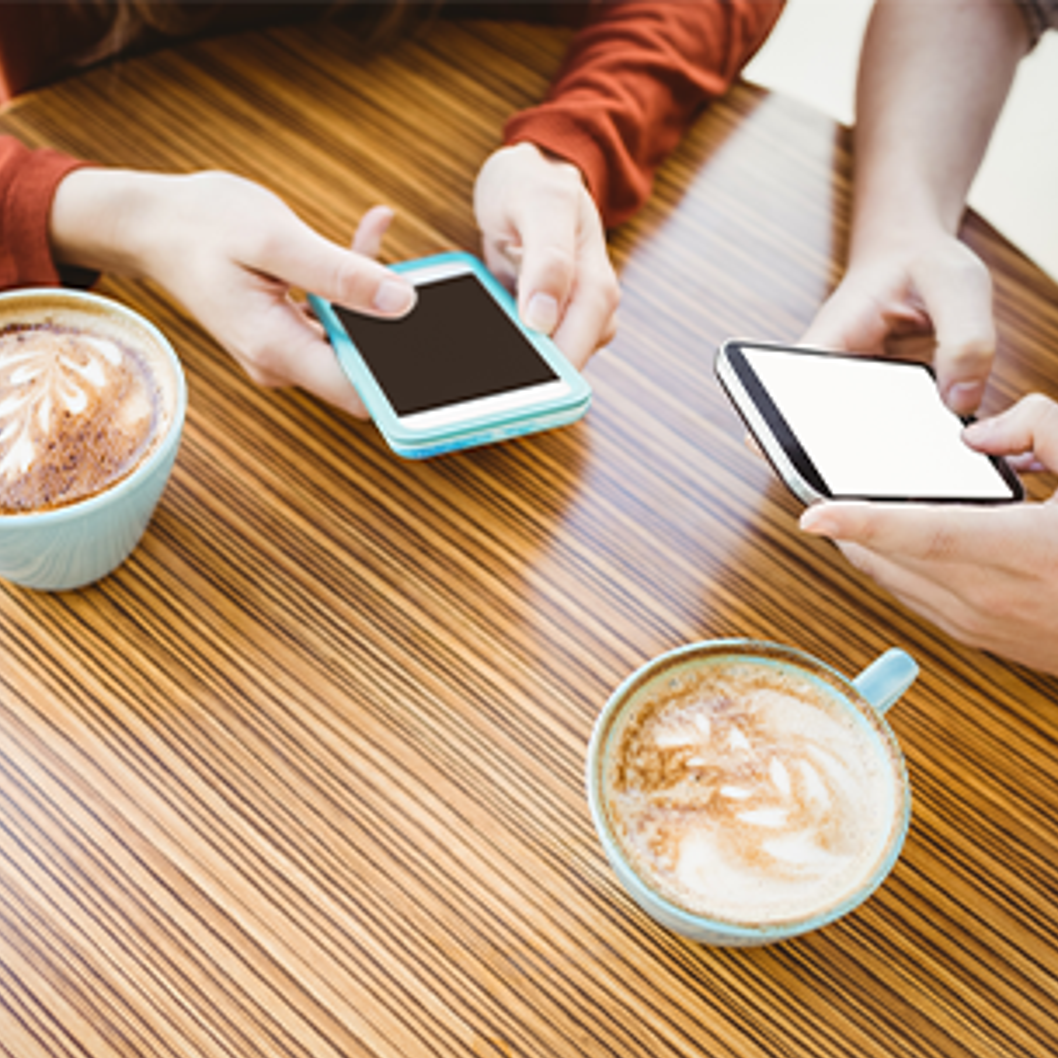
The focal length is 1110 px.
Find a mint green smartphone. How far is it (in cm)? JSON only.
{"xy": [454, 363], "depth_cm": 41.8}
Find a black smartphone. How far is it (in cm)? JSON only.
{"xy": [857, 429], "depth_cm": 39.4}
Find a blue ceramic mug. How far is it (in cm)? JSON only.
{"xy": [29, 530], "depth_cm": 33.6}
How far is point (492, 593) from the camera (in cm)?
40.1
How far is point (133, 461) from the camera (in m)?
0.36
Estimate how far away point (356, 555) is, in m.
0.41
